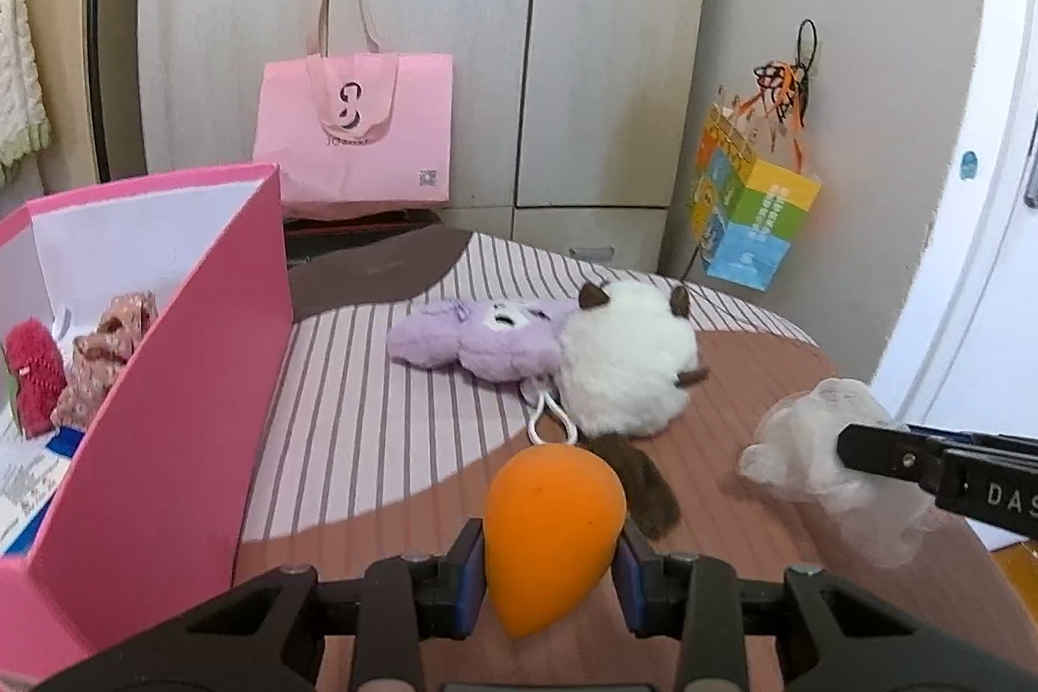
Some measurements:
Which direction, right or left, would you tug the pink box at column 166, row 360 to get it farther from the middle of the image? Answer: left
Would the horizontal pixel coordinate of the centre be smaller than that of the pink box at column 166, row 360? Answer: no
